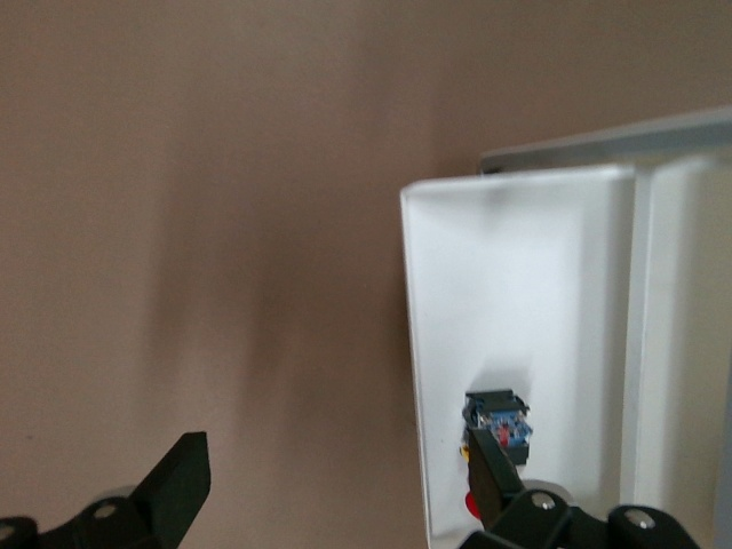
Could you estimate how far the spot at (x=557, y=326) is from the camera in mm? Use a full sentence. The distance from the camera to the spot at (x=557, y=326) is 301 millimetres.
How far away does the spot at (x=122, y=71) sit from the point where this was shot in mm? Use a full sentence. The estimated depth of the spot at (x=122, y=71) from the camera is 367 millimetres.
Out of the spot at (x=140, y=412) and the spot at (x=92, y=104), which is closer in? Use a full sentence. Between the spot at (x=140, y=412) and the spot at (x=92, y=104), the lens is nearest to the spot at (x=92, y=104).
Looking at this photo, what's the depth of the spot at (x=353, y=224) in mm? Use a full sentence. In camera coordinates, the spot at (x=353, y=224) has a depth of 414 millimetres.
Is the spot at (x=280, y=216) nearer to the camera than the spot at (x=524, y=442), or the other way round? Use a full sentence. Depth-wise, of the spot at (x=524, y=442) and the spot at (x=280, y=216), the nearer is the spot at (x=524, y=442).
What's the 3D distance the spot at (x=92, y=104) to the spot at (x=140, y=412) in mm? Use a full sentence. Measured point to point, the spot at (x=92, y=104) and the spot at (x=140, y=412) are 289 millimetres apart.
